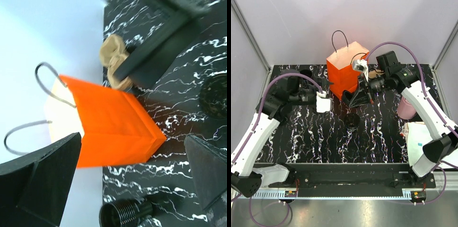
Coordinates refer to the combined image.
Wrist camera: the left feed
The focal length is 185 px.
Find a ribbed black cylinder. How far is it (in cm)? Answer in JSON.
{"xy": [125, 215], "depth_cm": 44.9}
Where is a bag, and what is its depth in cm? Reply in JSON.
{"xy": [110, 128], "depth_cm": 39.8}
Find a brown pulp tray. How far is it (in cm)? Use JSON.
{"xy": [114, 57], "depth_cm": 63.1}
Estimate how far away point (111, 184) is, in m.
0.68
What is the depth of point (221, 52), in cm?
44.5
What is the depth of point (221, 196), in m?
0.09
